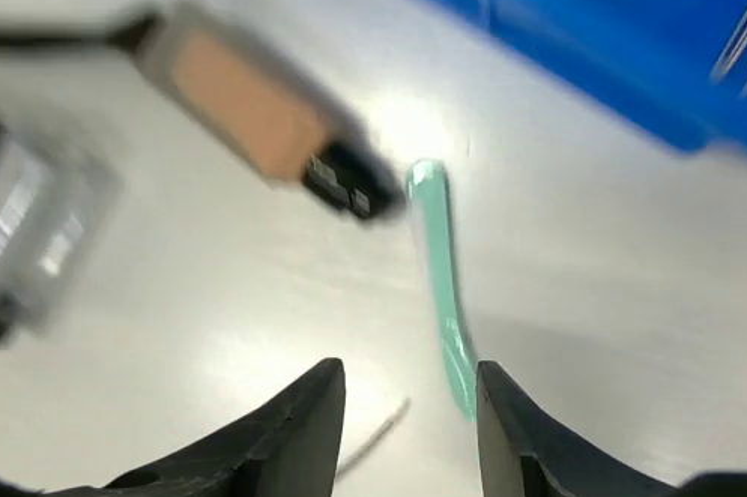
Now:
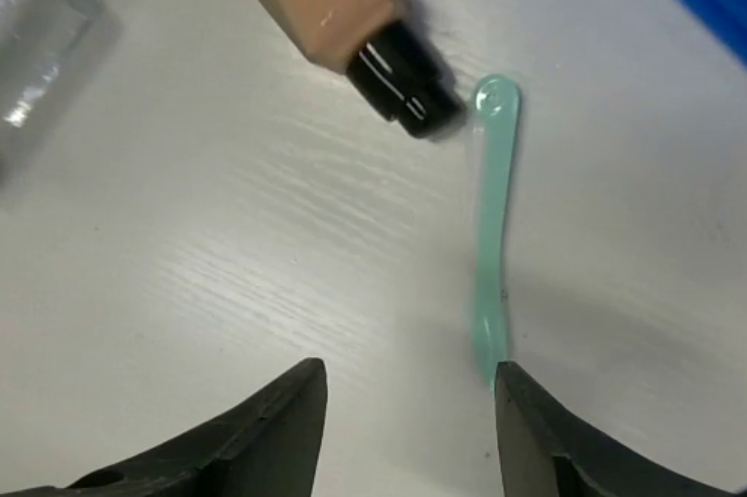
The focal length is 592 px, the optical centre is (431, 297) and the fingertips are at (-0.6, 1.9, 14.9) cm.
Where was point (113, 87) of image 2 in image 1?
[126, 232]
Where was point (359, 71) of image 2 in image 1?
[311, 182]
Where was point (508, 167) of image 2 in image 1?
[447, 232]
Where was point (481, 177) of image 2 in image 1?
[427, 245]
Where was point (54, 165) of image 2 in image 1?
[86, 299]
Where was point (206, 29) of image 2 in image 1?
[189, 173]
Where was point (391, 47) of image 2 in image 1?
[332, 160]
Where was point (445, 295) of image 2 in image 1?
[417, 347]
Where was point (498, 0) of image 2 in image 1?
[410, 110]
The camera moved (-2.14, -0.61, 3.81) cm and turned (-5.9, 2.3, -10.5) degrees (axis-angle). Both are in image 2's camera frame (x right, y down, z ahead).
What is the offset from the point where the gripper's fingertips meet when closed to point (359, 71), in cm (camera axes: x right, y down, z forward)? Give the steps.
Match in image 1: (311, 182)
Lens distortion: small
With the camera's turn undone = (311, 182) rotated by (5.9, -2.3, 10.5) degrees = (312, 93)
Disparity in x = 312 - 359 = -47 px
Pixels from centre = 312 - 431 = -119 px
Depth = (focal length · move right - pixels from centre · move ahead) / disparity = (592 · (-2.14) - (-119) · 3.81) / (-47) = (-1266.88 - (-453.39)) / (-47) = -813.49 / (-47) = 17.3 cm
Right of the camera = (x - centre x) · depth / focal length = (359 - 431) · 17.3 / 592 = -2.1 cm
Down from the camera = (y - centre y) · depth / focal length = (71 - 297) · 17.3 / 592 = -6.6 cm
Offset = (right, down, depth) - fingertips = (-2.1, -6.6, 17.3) - (-0.6, 1.9, 14.9) = (-1.5, -8.5, 2.4) cm
Between the fingers? no
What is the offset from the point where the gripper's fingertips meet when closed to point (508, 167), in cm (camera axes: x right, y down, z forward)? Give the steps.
Match in image 1: (447, 232)
Lens distortion: small
With the camera's turn undone = (447, 232) rotated by (5.9, -2.3, 10.5) degrees = (441, 172)
Disparity in x = 441 - 508 = -67 px
Pixels from centre = 441 - 431 = 10 px
Depth = (focal length · move right - pixels from centre · move ahead) / disparity = (592 · (-2.14) - 10 · 3.81) / (-67) = (-1266.88 - 38.1) / (-67) = -1304.98 / (-67) = 19.5 cm
Right of the camera = (x - centre x) · depth / focal length = (508 - 431) · 19.5 / 592 = 2.5 cm
Down from the camera = (y - centre y) · depth / focal length = (167 - 297) · 19.5 / 592 = -4.3 cm
Offset = (right, down, depth) - fingertips = (2.5, -4.3, 19.5) - (-0.6, 1.9, 14.9) = (3.1, -6.2, 4.6) cm
Between the fingers? no
